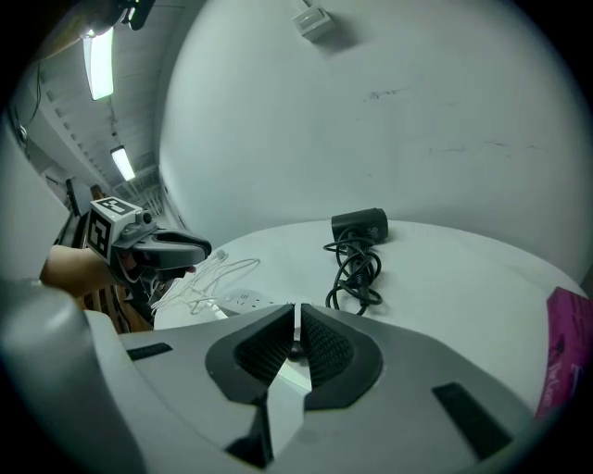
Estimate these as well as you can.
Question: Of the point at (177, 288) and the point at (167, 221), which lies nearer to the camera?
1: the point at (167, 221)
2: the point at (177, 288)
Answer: 2: the point at (177, 288)

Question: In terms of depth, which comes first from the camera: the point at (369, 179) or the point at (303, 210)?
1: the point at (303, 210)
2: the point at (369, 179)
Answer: 2: the point at (369, 179)

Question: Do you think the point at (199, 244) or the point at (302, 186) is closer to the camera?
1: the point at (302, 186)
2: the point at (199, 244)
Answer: 2: the point at (199, 244)

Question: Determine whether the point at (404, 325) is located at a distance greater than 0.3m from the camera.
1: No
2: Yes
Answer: 1: No

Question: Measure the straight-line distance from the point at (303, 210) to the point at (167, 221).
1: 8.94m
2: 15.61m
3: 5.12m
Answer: 3: 5.12m

